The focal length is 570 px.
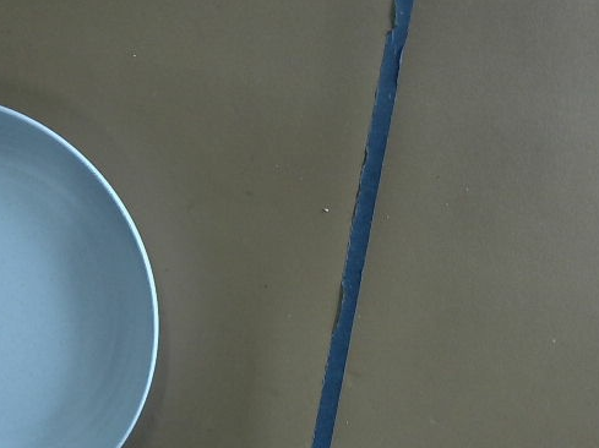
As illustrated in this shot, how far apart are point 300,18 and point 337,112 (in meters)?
0.051

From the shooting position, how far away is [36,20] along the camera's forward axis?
0.299 metres

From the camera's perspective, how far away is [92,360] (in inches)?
11.92

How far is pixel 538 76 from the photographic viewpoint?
0.287 meters

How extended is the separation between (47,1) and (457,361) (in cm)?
28.9

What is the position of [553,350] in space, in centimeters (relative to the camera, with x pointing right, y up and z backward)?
(13.2, -6.6, -29.7)

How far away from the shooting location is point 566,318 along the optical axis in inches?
11.63

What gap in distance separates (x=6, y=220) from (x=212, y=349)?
0.131 m

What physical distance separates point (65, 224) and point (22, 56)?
0.093 metres

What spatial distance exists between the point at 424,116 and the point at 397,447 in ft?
0.580

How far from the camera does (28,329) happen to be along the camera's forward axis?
0.304 metres

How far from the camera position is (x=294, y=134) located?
0.296 metres

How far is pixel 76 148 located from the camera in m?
0.303

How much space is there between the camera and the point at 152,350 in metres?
0.293

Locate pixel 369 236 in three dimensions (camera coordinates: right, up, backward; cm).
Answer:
(3.7, -0.7, -29.8)

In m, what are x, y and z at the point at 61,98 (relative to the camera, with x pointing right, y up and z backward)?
(-0.127, 0.067, -0.301)

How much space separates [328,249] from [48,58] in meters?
0.181

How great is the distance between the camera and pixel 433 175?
0.294 metres
